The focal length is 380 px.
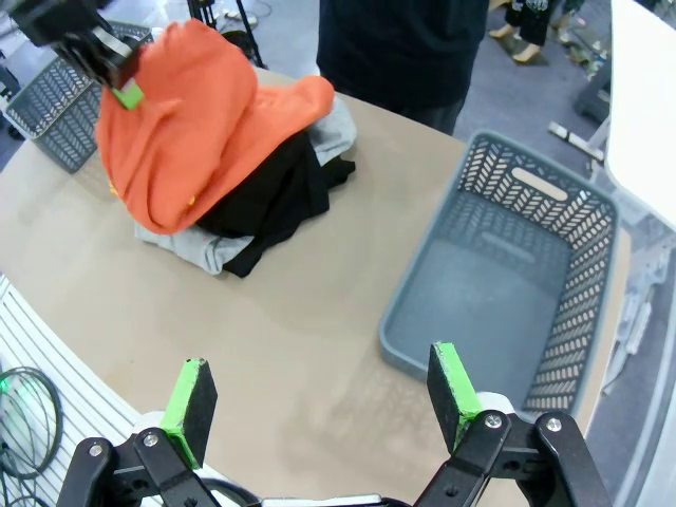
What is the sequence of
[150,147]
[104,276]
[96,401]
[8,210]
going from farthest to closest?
[8,210] > [104,276] > [96,401] > [150,147]

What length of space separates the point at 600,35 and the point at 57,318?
11.686ft

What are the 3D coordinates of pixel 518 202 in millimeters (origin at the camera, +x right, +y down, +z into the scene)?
(261, -86, 511)

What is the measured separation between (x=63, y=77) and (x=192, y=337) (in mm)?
657

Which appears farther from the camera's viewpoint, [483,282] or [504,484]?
[483,282]

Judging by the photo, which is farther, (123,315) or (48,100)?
(48,100)

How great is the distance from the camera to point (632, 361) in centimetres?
125.1

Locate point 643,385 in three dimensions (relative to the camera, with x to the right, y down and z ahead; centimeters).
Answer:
(130.9, 52.6, 120.8)

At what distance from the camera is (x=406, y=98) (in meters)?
0.734

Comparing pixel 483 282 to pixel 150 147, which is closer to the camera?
pixel 150 147

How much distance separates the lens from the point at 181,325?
1.580 feet

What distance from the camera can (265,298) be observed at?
19.47 inches

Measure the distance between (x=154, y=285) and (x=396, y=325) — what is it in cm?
33.7

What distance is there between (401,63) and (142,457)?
2.388ft

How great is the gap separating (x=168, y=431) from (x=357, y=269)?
422 mm

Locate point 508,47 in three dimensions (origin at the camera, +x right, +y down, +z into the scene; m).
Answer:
(1.069, -1.345, 1.978)

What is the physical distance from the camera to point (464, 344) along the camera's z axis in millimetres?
461

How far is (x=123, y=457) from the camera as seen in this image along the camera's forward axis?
8.4 centimetres

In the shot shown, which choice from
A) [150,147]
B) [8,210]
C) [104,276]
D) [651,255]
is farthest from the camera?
[651,255]

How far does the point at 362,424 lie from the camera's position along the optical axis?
0.432 metres

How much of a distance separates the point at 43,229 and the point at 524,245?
79.9 centimetres

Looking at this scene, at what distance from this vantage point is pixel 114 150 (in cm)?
37.6

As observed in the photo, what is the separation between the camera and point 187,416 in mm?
103
